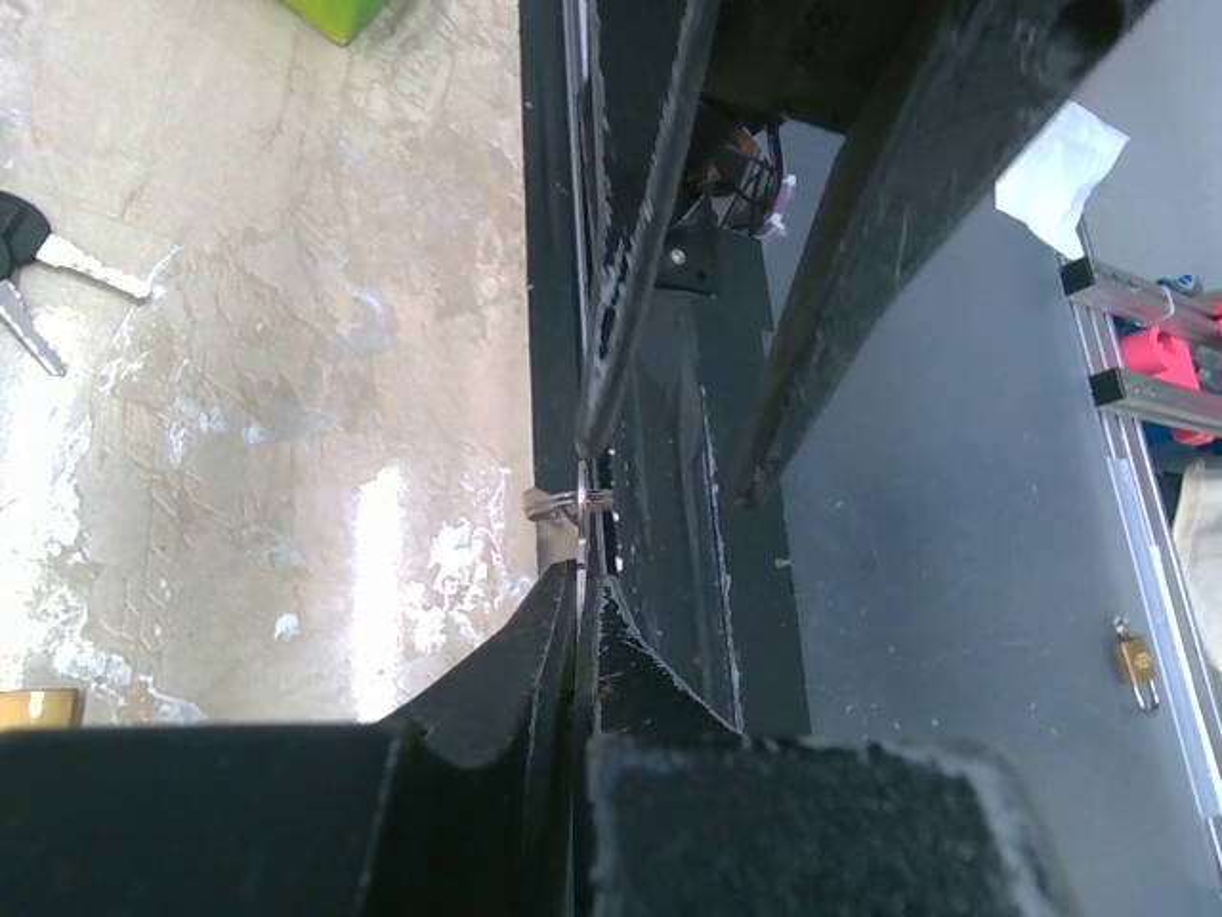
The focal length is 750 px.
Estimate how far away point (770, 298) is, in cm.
47.5
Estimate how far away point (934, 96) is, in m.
0.091
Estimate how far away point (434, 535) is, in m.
0.326
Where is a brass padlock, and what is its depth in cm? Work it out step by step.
Pixel: (1138, 667)
Endpoints: (1125, 619), (1152, 712)
Apparent span = sqrt((1152 - 1125)^2 + (712 - 619)^2) = 97 px
Physical span ≈ 7.4 cm
Depth = focal length * physical span / apparent span = 750 * 7.4 / 97 = 57.2 cm
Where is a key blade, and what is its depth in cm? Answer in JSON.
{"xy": [58, 253], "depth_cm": 27.5}
